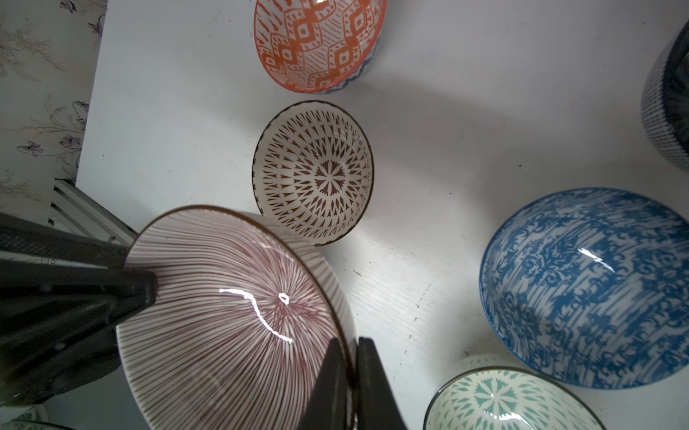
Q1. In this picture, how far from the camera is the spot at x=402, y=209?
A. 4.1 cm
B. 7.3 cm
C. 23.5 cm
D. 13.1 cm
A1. C.

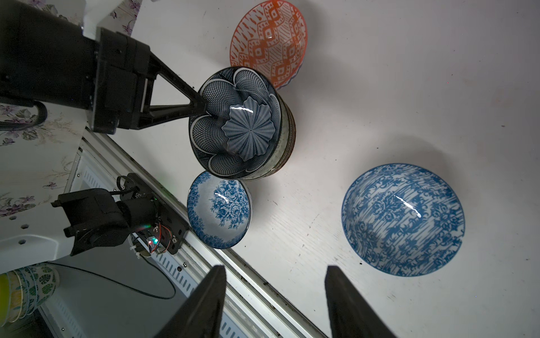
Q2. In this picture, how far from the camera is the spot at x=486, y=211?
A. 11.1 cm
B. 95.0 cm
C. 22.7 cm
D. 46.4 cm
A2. C.

